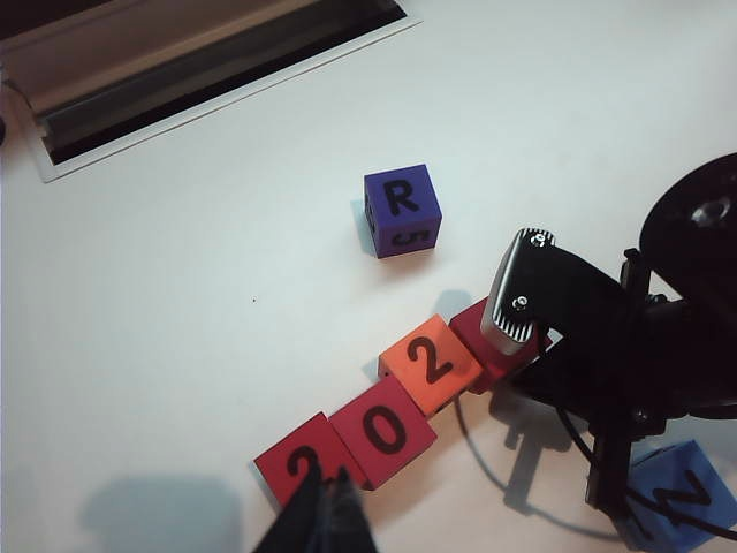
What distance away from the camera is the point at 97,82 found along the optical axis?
51.2 cm

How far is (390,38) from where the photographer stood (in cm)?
54.1

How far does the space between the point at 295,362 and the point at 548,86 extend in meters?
0.36

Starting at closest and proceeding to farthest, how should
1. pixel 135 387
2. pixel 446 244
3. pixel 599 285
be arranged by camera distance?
pixel 599 285
pixel 135 387
pixel 446 244

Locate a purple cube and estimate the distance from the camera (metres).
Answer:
[402,209], 0.399 metres

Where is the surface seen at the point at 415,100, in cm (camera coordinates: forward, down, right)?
(50.8, -17.2, 3.6)

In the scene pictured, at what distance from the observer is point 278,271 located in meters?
0.43

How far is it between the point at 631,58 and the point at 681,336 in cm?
38.8

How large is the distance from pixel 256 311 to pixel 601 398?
0.26m

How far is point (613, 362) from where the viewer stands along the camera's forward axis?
0.914 feet

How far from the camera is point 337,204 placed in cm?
45.8

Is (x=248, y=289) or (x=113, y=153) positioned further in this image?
(x=113, y=153)

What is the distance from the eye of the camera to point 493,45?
21.21 inches

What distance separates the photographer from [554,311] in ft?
0.90

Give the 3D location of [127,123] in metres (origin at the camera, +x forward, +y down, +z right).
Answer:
(0.489, -0.143, -0.234)

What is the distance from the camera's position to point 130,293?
420mm

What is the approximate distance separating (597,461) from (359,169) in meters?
0.31
